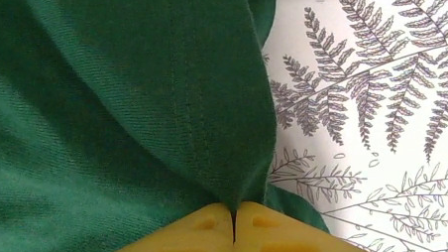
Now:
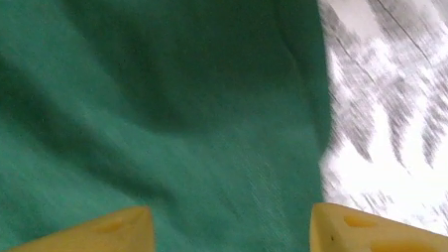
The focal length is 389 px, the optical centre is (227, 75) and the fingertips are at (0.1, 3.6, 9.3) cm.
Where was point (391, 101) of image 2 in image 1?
[361, 94]
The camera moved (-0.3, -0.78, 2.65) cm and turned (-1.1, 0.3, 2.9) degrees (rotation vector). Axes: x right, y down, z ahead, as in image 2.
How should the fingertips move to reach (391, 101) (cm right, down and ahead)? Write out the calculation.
In image 1: (361, 94)
Lens distortion: small
Without the rotation = (361, 94) rotated by (1.1, -0.3, -2.9) degrees = (359, 80)
Parallax in x = 359 - 391 = -32 px
Pixels from centre = 359 - 227 = 132 px
Depth = (focal length * move right - pixels from centre * move ahead) / parallax = (389 * (-0.3) - 132 * 2.65) / (-32) = (-116.7 - 349.8) / (-32) = -466.5 / (-32) = 14.6 cm
Right of the camera = (x - centre x) * depth / focal length = (391 - 227) * 14.6 / 389 = 6.2 cm
Down from the camera = (y - centre y) * depth / focal length = (101 - 75) * 14.6 / 389 = 1.0 cm
From the fingertips = (right, down, depth) - fingertips = (6.2, 1.0, 14.6) - (0.1, 3.6, 9.3) = (6.1, -2.6, 5.3) cm
Between the fingers? no
